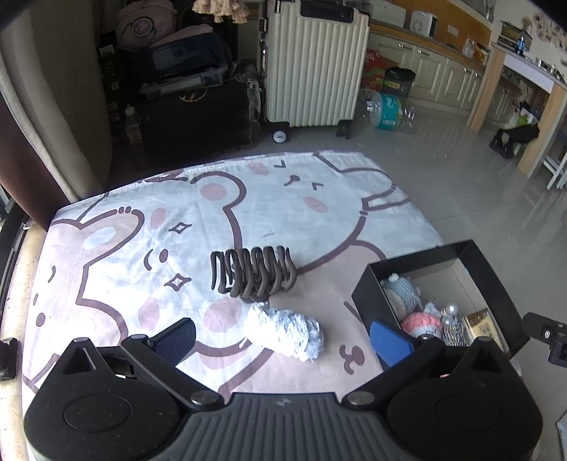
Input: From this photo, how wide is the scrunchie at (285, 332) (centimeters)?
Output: around 4.7 centimeters
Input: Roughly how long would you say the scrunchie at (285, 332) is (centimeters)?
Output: around 8.7 centimeters
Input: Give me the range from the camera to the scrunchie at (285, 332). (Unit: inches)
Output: around 10.1 inches
